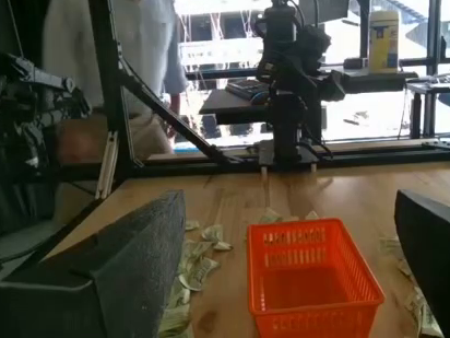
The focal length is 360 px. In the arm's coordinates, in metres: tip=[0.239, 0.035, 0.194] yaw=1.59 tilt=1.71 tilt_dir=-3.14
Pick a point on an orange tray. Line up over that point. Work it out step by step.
Orange tray: pixel (315, 290)
Spot straight below the gripper: below the picture
Offset right in the picture ≈ 0.035 m
Offset up in the picture ≈ 0.238 m
Picture right, in the arm's axes = (cos(yaw), sin(yaw)) = (cos(1.59), sin(1.59)) = (-0.019, 1.000)
Picture up, in the arm's axes = (-sin(yaw), cos(yaw)) = (-1.000, -0.019)
Move = offset right * picture right + offset up * picture up = 0.035 * (-0.019, 1.000) + 0.238 * (-1.000, -0.019) = (-0.239, 0.030) m
New position = tip + move = (0.239, 0.035) + (-0.239, 0.030) = (0.000, 0.065) m
Length of the move = sqrt((-0.239)^2 + 0.030^2) = 0.241 m
Already lined up (within 0.02 m)? 0.241 >= 0.02, so no
